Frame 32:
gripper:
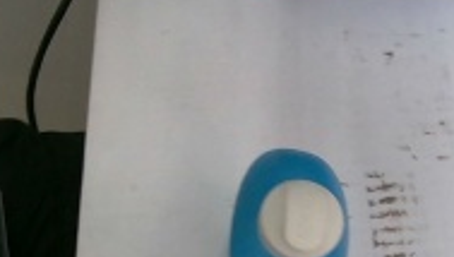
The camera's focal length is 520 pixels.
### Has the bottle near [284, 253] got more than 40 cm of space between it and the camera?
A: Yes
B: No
B

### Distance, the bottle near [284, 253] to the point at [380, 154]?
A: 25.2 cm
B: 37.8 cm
A

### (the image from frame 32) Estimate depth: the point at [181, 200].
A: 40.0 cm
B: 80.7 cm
A

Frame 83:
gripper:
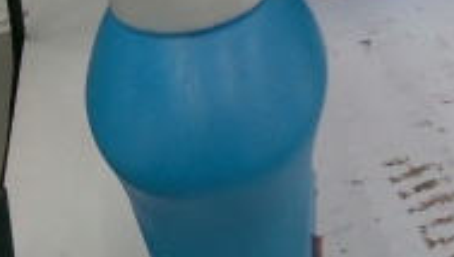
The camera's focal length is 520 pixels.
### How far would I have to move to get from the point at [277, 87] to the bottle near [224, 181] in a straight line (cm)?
1.9 cm

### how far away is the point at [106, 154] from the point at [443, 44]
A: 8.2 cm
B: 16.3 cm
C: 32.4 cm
C

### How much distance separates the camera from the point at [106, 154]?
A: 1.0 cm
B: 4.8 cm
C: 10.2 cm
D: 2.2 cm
C

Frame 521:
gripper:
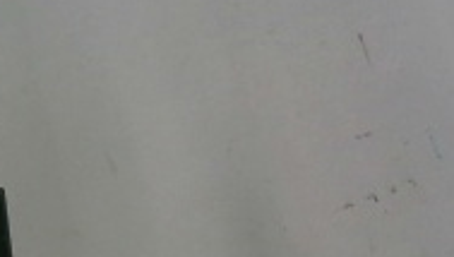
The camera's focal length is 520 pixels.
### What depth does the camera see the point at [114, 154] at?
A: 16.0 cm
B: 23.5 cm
B

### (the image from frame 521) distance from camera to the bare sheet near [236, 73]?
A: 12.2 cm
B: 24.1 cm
B

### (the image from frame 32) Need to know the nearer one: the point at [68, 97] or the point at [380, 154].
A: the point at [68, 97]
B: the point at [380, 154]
B

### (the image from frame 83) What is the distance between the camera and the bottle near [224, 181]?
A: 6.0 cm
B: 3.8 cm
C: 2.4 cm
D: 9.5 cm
D

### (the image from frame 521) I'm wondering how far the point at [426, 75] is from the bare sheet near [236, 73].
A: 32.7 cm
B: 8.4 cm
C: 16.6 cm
B

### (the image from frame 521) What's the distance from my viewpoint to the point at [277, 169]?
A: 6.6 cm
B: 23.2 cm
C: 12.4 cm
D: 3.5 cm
B

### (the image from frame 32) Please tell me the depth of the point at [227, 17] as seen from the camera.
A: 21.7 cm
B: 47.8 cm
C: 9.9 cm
B

